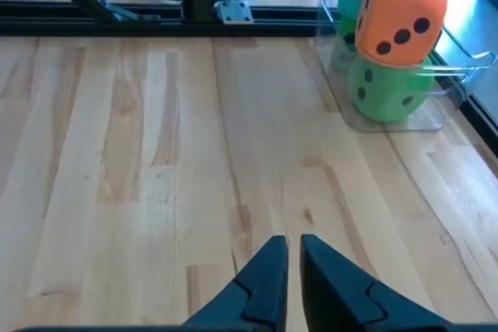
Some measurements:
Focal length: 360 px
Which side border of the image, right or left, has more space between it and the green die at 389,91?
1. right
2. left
2
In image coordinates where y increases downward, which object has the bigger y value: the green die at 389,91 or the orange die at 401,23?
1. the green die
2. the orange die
1
